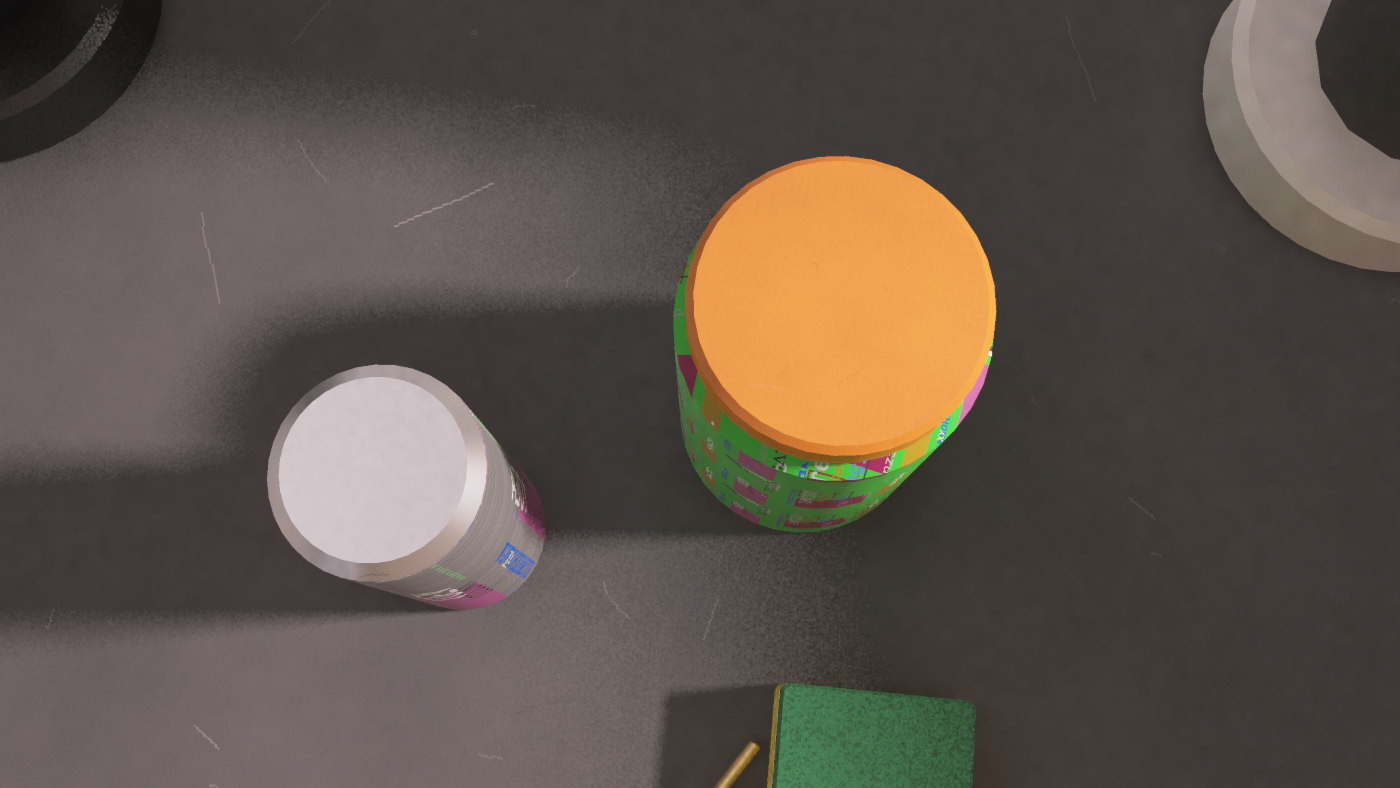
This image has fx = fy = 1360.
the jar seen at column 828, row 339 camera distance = 32.1 centimetres
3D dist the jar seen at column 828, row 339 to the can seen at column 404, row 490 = 10.7 centimetres
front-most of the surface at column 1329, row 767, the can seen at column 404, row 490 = the can seen at column 404, row 490
